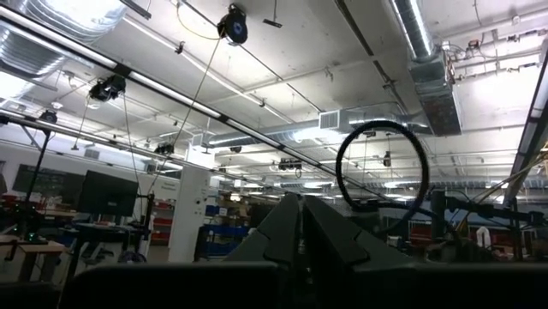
Tell me the distance from the viewpoint to point x=419, y=124. Point x=419, y=124 sits about 3.47 m away.
How far is point x=337, y=85 from where the picture was taken? Estimated at 3.17 m.
Roughly how far is point x=278, y=49 from point x=419, y=124 in the actual scene? The distance is about 2.03 m.
point x=462, y=165 or point x=278, y=49 nearer to camera It looks like point x=278, y=49 is nearer.
Find the depth of point x=392, y=176. It's about 4.88 m away.
how about point x=271, y=47, is it farther than 2.2 m from the camera Yes.
What's the spatial distance between point x=271, y=47 and point x=128, y=73? About 1.42 m.
